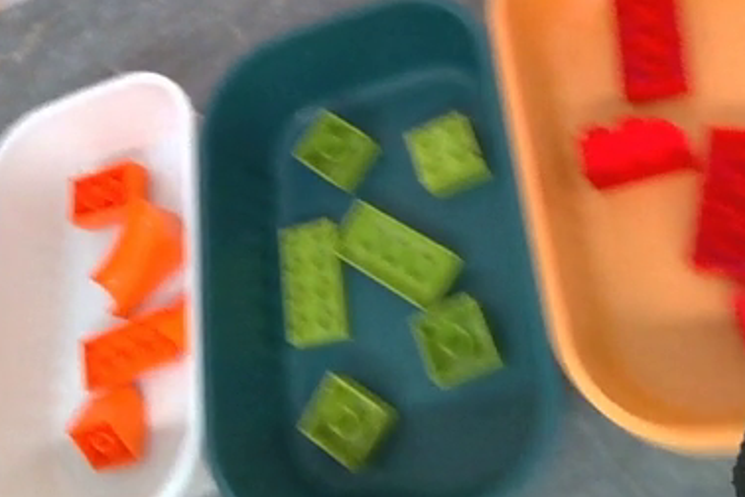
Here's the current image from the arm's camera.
Determine whether the teal bin at (241, 267) is within 80 cm of the end-effector fingertips.
Yes
